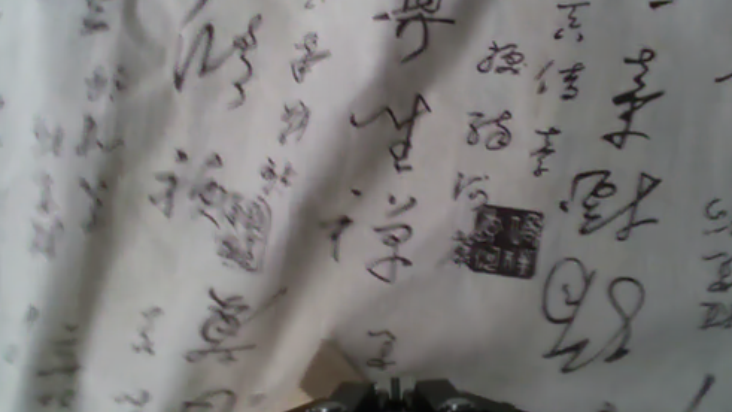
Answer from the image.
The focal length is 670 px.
Say whether the spot at [336, 75] is located less than 22 centimetres from the camera that shot this. Reply YES or NO. NO
I'm checking: the spot at [519, 39] further than 49 centimetres from the camera? Reply YES or NO. NO
How far off is the spot at [336, 75] from the spot at [519, 39]? Don't use digits. eight centimetres
How distant is the spot at [571, 309] from the spot at [124, 87]? Don't use digits. twenty-two centimetres
